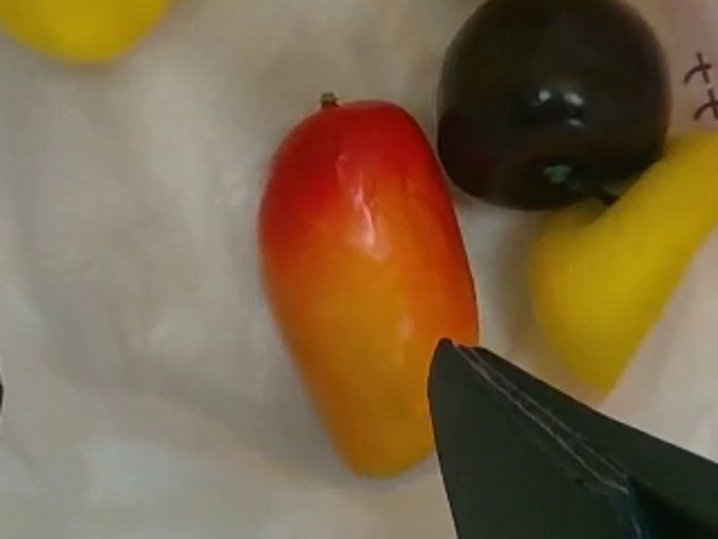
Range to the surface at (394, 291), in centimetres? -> Approx. 24.8 cm
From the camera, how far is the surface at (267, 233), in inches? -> Approx. 10.2 in
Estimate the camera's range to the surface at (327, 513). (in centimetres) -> Approx. 31.1 cm
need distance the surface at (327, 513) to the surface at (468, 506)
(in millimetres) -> Approx. 186 mm
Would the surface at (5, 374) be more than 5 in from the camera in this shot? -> Yes
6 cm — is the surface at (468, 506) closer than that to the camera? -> No
